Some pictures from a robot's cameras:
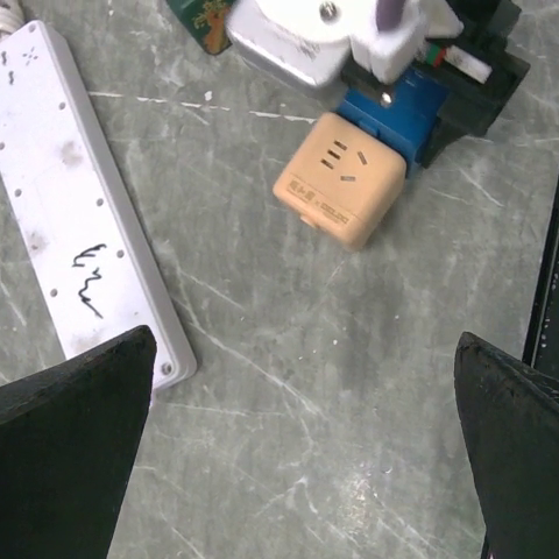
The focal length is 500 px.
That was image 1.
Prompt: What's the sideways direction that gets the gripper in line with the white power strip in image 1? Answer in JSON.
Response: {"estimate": "left"}

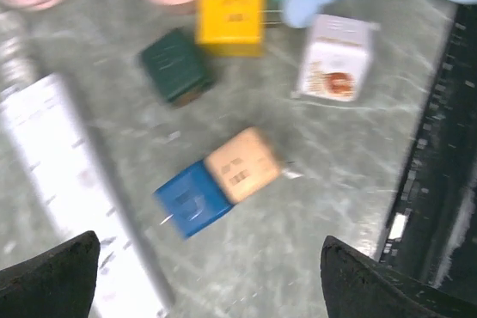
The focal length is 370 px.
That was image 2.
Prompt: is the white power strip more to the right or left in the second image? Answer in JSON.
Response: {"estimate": "left"}

